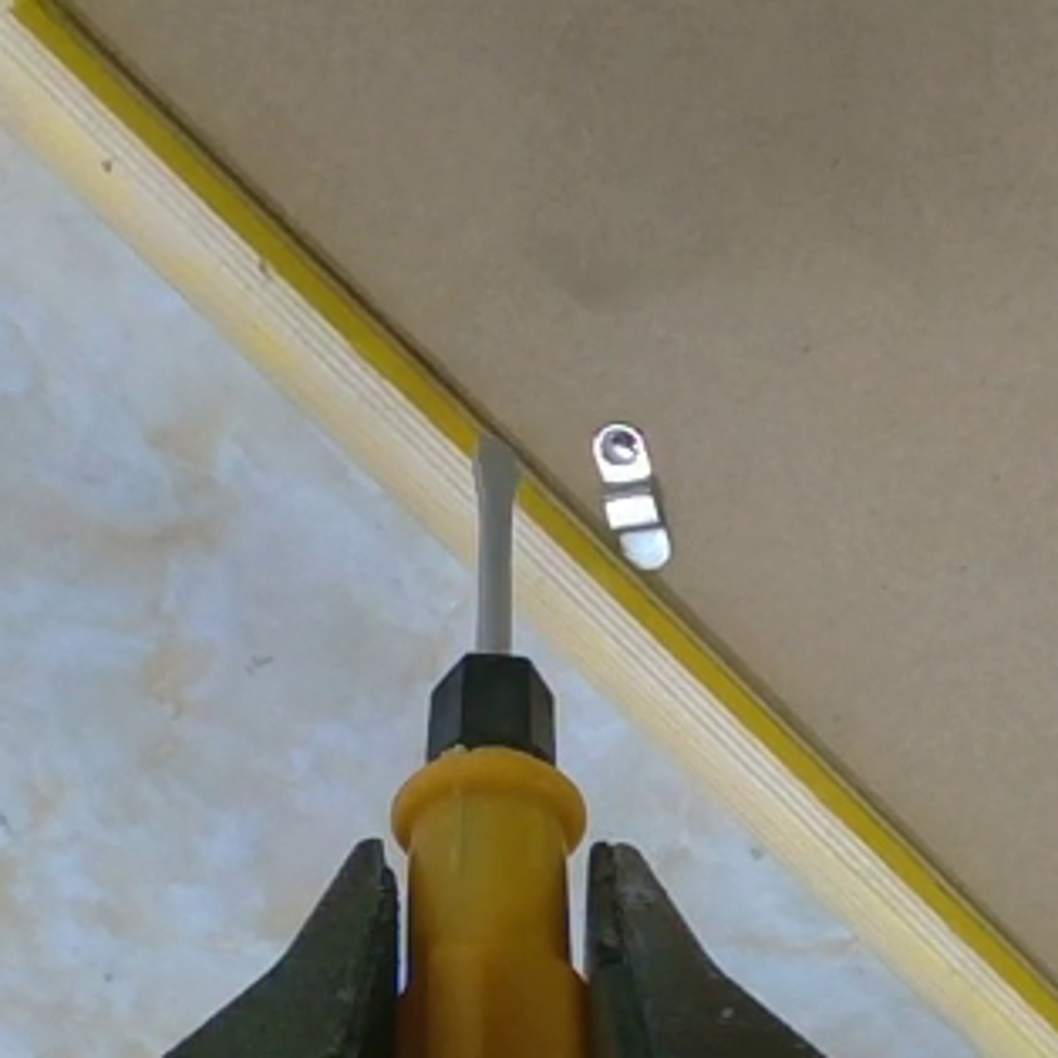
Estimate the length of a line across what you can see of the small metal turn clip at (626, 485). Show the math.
True span: about 2.4 cm
Opposite edges: (610, 425), (649, 572)
Span in the image = sqrt((649 - 610)^2 + (572 - 425)^2) = 152 px
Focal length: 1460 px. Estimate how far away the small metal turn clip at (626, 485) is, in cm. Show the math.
Depth = focal length * true span / span in the image = 1460 * 2.4 / 152 = 23.1 cm
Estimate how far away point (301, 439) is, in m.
0.25
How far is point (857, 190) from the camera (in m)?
0.19
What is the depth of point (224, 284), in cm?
21.3
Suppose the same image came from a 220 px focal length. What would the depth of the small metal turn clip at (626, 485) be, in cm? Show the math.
Depth = focal length * true span / span in the image = 220 * 2.4 / 152 = 3.5 cm
